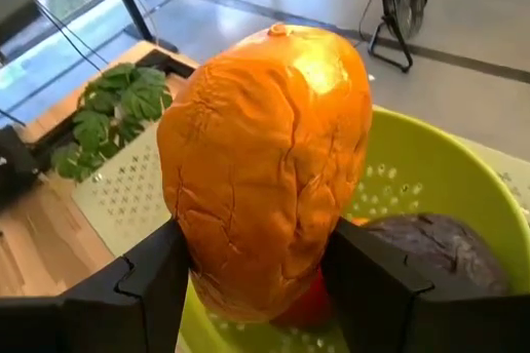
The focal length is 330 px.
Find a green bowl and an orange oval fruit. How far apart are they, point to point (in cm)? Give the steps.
Green bowl: pixel (451, 173), depth ≈ 15.5 cm
Orange oval fruit: pixel (266, 179), depth ≈ 7.5 cm
Gap in the image plane ≈ 9.7 cm
Depth gap = 15.5 − 7.5 = 8.0 cm
Distance = √(gap in the image plane² + depth gap²) = √(9.7² + 8.0²) = 12.6 cm
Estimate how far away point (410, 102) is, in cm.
152.2
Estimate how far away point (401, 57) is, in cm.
170.5
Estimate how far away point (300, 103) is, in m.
0.073
